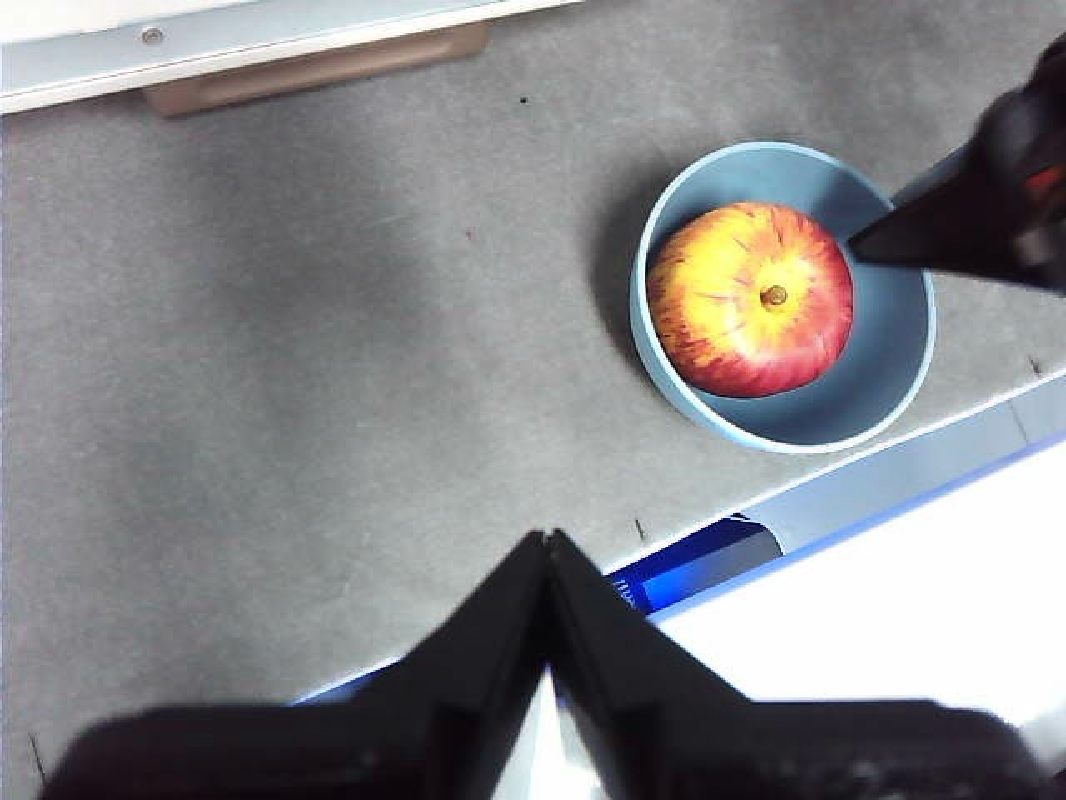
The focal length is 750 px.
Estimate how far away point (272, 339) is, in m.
0.288
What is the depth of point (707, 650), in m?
0.321
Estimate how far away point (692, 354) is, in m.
0.279
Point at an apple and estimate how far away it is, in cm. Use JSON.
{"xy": [750, 284], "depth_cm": 27.0}
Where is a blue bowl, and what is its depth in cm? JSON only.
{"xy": [841, 409], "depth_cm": 29.3}
